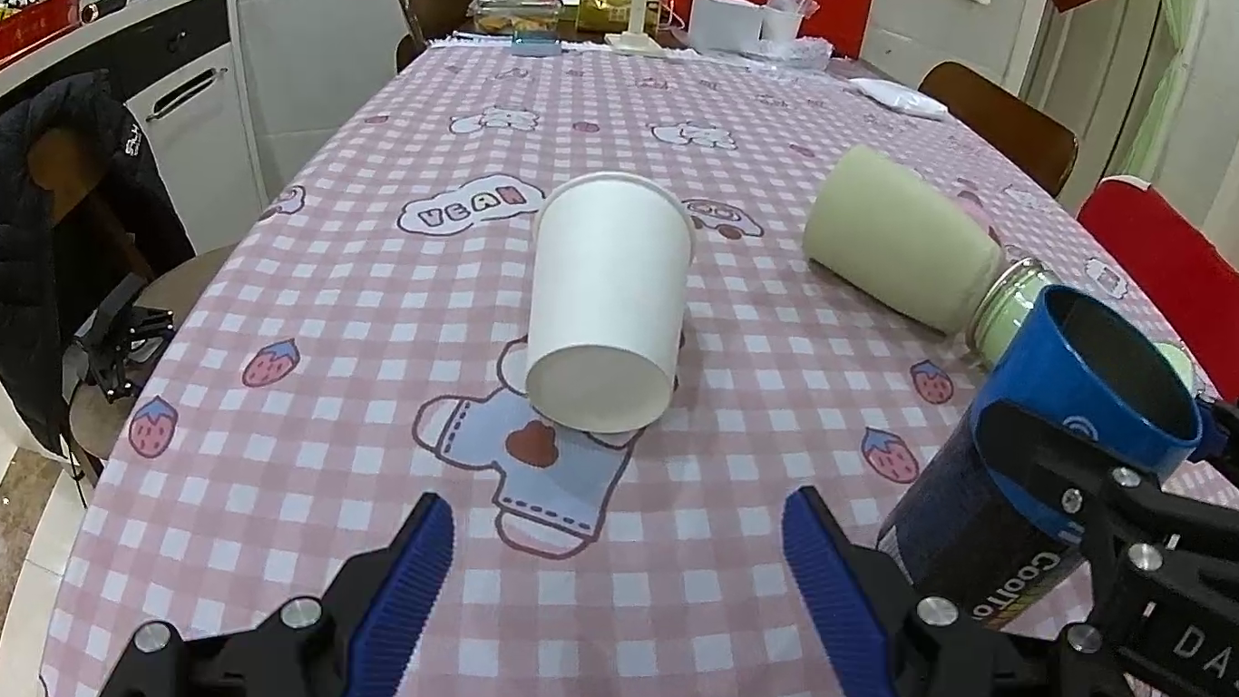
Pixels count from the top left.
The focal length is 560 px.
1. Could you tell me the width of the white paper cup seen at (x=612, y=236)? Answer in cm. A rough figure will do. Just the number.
6
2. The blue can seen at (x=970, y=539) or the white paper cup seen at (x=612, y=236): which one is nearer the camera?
blue can
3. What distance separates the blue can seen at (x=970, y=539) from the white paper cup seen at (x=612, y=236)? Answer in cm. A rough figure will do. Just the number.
16
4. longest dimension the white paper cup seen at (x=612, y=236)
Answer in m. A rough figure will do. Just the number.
0.11
